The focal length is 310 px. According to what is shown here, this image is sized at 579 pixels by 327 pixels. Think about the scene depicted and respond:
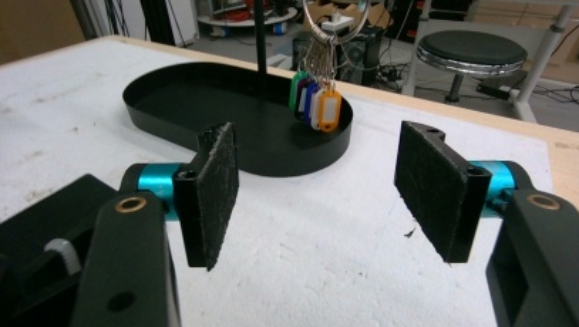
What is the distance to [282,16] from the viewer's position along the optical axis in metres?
2.86

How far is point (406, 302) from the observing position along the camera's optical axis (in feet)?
0.65

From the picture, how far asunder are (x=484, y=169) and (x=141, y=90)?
0.44 m

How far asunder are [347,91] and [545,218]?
42.1 cm

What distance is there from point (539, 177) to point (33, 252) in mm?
420

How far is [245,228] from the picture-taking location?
24.7cm

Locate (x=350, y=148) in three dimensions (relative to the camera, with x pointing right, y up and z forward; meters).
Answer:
(0.065, 0.016, 0.330)

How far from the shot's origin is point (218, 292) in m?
0.20

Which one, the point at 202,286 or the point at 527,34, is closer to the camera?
the point at 202,286

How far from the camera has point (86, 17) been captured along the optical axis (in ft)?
5.75

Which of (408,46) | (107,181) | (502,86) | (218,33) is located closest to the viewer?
(107,181)

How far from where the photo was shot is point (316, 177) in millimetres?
294

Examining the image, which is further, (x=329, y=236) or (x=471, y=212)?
(x=329, y=236)

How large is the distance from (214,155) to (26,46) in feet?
6.81

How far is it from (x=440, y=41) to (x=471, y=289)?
3.221 feet

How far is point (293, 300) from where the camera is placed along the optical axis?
20.0 cm

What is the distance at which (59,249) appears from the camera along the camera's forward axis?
68 mm

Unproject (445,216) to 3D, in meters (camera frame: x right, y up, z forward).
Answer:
(0.042, -0.014, 0.082)

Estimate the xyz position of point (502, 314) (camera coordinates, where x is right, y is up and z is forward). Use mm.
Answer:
(49, -34, 69)

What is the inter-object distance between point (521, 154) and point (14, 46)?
82.53 inches

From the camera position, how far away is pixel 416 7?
7.899 feet

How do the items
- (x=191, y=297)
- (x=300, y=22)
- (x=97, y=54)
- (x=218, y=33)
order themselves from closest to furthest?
1. (x=191, y=297)
2. (x=97, y=54)
3. (x=218, y=33)
4. (x=300, y=22)

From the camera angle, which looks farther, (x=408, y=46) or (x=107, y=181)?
(x=408, y=46)
